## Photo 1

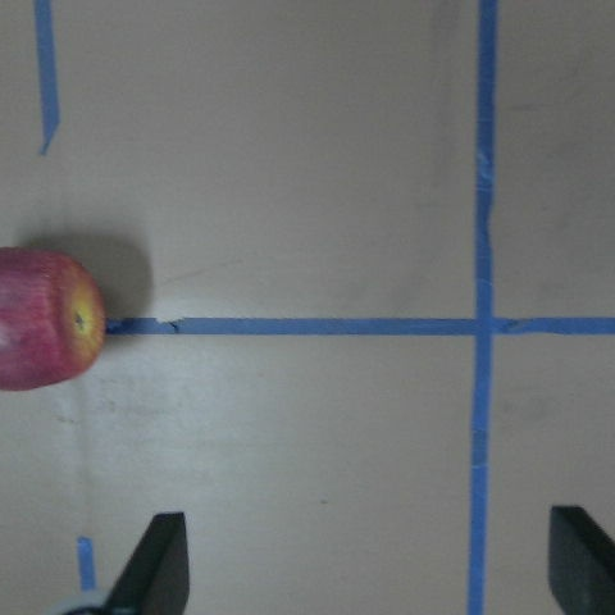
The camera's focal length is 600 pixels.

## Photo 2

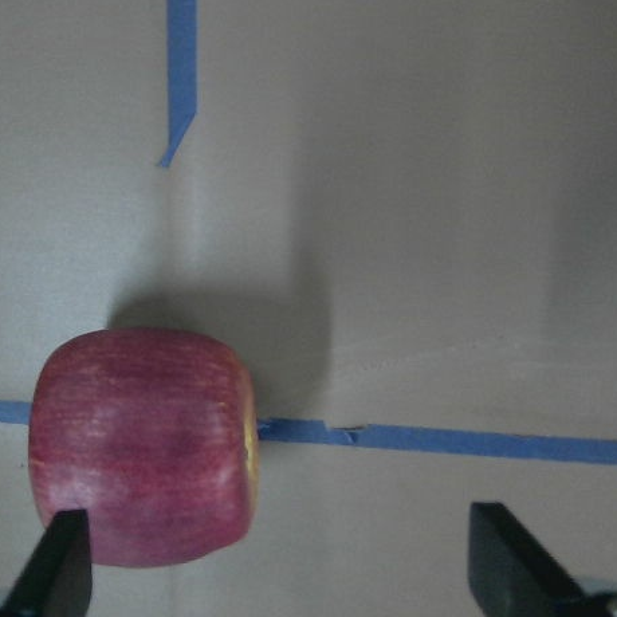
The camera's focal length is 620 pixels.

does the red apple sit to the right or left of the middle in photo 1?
left
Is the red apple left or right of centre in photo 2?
left
